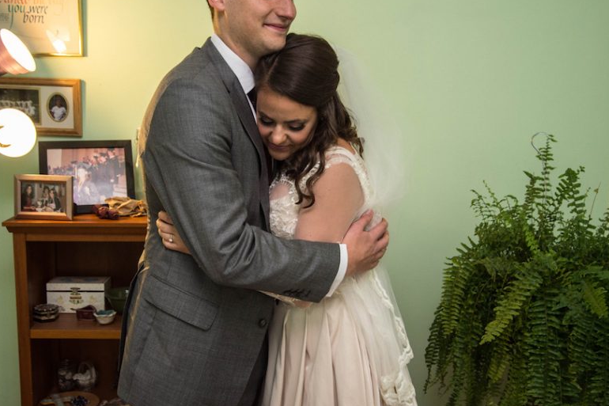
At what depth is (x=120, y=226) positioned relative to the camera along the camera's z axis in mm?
2176

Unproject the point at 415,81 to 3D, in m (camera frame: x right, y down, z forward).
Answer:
(0.44, -0.48, 2.50)

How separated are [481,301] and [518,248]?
21 cm

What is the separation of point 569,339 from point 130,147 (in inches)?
65.5

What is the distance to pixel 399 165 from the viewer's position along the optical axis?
1.83 metres

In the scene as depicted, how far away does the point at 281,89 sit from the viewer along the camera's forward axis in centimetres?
157

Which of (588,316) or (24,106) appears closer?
(588,316)

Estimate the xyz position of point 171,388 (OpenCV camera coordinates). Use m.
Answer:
(-0.33, 0.46, 1.54)

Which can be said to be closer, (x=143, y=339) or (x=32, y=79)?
(x=143, y=339)

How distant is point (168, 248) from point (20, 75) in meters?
1.25

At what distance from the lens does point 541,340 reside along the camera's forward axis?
1.82 metres

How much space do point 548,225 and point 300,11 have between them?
120 cm

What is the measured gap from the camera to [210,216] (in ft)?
4.53

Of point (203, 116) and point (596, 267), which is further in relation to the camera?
point (596, 267)

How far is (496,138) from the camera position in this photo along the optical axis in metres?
2.55

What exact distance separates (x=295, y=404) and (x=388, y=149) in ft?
2.47

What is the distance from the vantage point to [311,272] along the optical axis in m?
1.48

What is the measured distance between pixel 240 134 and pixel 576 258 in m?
1.11

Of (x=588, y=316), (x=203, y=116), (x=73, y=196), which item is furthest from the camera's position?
(x=73, y=196)

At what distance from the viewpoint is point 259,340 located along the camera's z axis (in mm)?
1627

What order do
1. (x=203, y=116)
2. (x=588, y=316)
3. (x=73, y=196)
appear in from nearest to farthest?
(x=203, y=116) → (x=588, y=316) → (x=73, y=196)

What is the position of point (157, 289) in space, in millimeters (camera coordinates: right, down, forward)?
(-367, 215, 1557)

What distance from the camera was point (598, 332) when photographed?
1.81m
